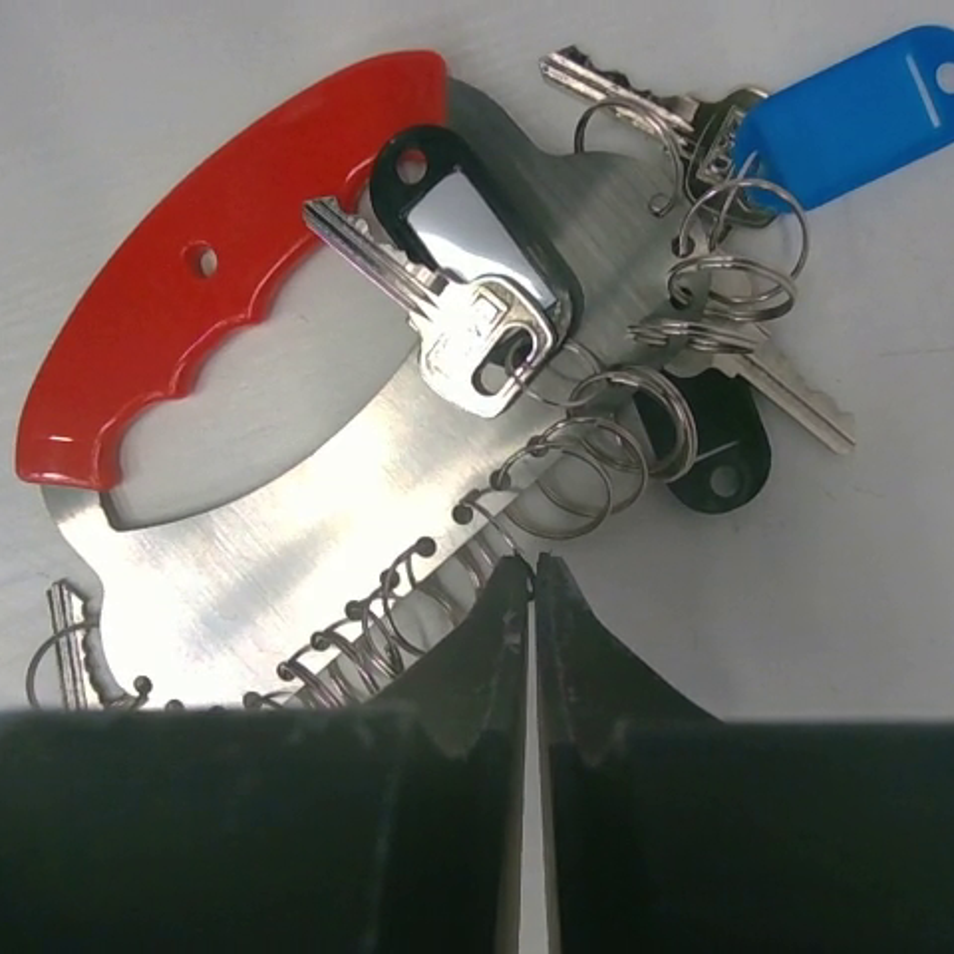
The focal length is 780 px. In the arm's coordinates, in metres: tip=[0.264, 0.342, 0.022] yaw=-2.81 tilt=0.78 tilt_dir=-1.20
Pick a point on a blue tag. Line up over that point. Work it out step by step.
Blue tag: pixel (905, 98)
Where the gripper would land: (535, 563)
Gap right in the image ≈ 0.073 m
Gap up in the image ≈ 0.093 m
Image right, in the arm's axes = (cos(yaw), sin(yaw)) = (cos(-2.81), sin(-2.81)) = (-0.946, -0.326)
Image up, in the arm's axes = (-sin(yaw), cos(yaw)) = (0.326, -0.946)
Move = gap right × image right + gap up × image up = 0.073 × (-0.946, -0.326) + 0.093 × (0.326, -0.946) = (-0.039, -0.112) m
Goal = tip + move = (0.264, 0.342) + (-0.039, -0.112) = (0.225, 0.230) m
Distance to move = √((-0.039)² + (-0.112)²) = 0.119 m
Lined up already (within 0.02 m)? 0.119 ≥ 0.02, so no
